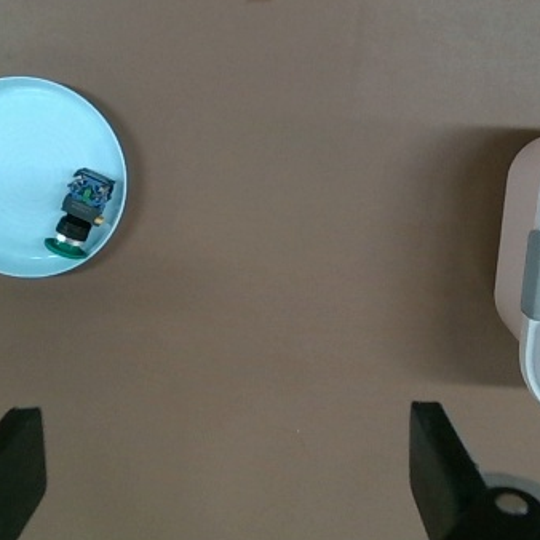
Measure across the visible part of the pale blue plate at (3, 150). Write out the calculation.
Actual size ≈ 18.4 cm
Opposite edges: (24, 77), (24, 277)
Size in pixels = 277 − 77 = 200 px
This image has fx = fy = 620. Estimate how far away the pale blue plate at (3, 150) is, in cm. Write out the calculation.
Depth = focal length × actual size / size in pixels = 620 × 18.4 / 200 = 57.0 cm
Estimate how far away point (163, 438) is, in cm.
61.8
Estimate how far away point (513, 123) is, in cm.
57.9
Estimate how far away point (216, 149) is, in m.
0.579
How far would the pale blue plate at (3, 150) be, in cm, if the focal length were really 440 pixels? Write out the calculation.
Depth = focal length × actual size / size in pixels = 440 × 18.4 / 200 = 40.5 cm
